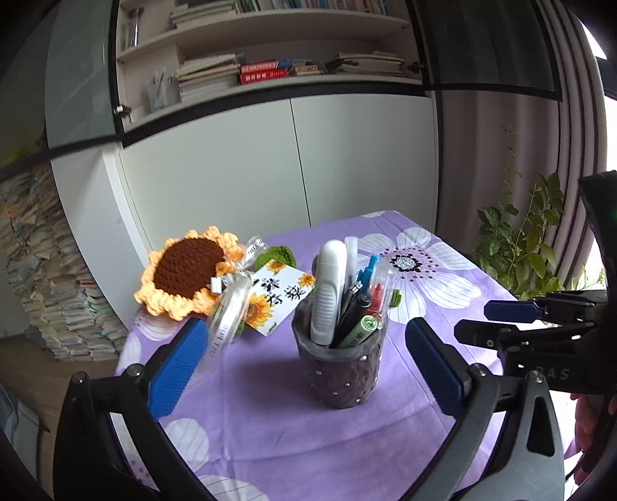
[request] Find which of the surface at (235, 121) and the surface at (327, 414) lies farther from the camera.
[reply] The surface at (235, 121).
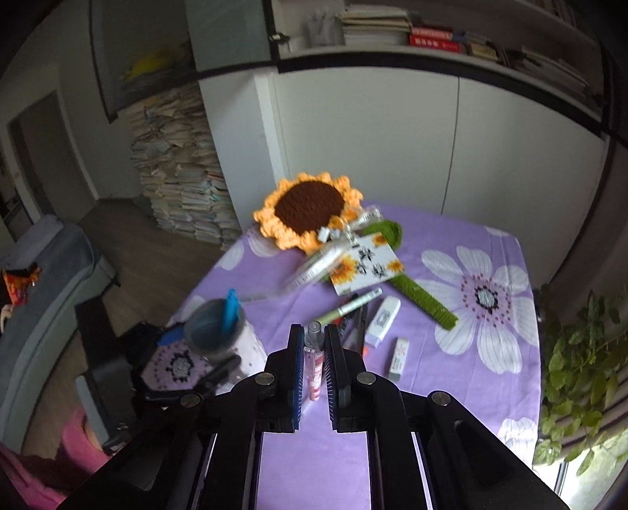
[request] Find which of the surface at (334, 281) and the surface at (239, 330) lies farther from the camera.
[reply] The surface at (334, 281).
